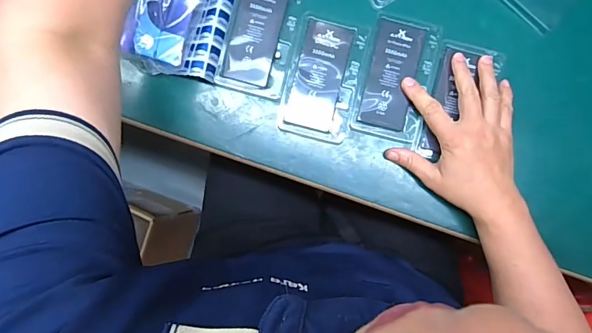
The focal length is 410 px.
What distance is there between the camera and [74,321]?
0.19m

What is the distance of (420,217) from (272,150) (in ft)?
0.58

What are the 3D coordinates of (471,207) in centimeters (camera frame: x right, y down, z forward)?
(17.8, 4.1, 40.1)

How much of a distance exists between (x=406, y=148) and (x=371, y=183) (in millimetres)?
54

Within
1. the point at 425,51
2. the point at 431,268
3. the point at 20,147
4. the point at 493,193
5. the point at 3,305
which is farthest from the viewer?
the point at 431,268

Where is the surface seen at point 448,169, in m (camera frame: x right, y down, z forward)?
(0.155, 0.003, 0.406)

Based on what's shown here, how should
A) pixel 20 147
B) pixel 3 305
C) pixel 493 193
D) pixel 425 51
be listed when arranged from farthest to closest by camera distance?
pixel 425 51 > pixel 493 193 > pixel 20 147 > pixel 3 305

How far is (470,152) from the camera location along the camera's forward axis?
0.40 m

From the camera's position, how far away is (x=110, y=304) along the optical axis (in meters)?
0.21

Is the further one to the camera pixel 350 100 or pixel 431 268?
pixel 431 268

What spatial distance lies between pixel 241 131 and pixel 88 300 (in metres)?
0.28

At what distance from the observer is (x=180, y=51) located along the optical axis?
433 millimetres

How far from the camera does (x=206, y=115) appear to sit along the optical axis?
46.0 cm

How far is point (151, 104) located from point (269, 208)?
24.9 centimetres

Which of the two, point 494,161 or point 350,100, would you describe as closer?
point 494,161

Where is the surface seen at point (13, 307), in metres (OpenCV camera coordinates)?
(-0.129, 0.065, 0.193)

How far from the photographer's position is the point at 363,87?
440mm

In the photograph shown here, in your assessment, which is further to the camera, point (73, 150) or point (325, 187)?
point (325, 187)

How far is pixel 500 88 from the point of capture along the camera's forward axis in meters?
0.43

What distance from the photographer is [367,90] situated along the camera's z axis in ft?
1.45

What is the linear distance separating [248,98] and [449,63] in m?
0.22

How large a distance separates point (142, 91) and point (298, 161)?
0.626ft

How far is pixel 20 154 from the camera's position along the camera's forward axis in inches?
10.05
